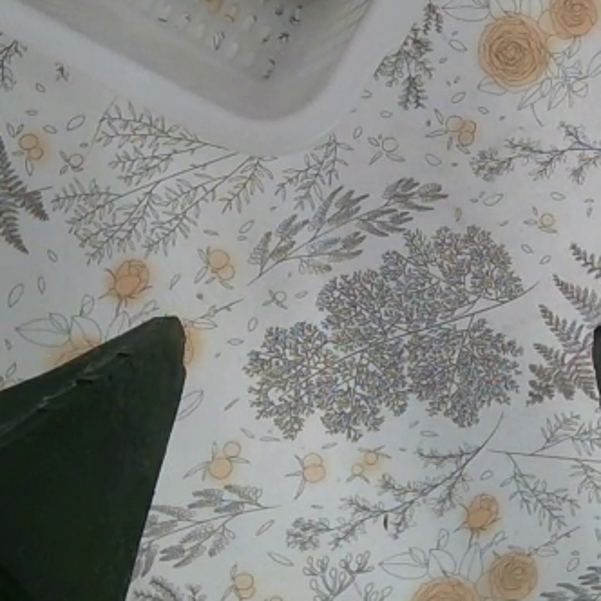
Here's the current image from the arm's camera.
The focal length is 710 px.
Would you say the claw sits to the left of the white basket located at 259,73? No.
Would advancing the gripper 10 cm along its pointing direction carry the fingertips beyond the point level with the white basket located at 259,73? No.
